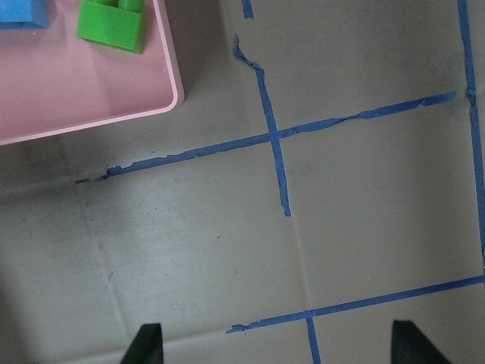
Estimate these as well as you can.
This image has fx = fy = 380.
Question: Robot, how far forward along the tool axis is the green block located at (112, 25) from your fingertips, in cm? Answer in a sentence.
Answer: The green block located at (112, 25) is 24.9 centimeters ahead.

Question: lateral/vertical alignment correction for the green block located at (112, 25)
[cm] Answer in a sentence.
Answer: It needs 15.4 centimeters to the left and 20.9 centimeters up.

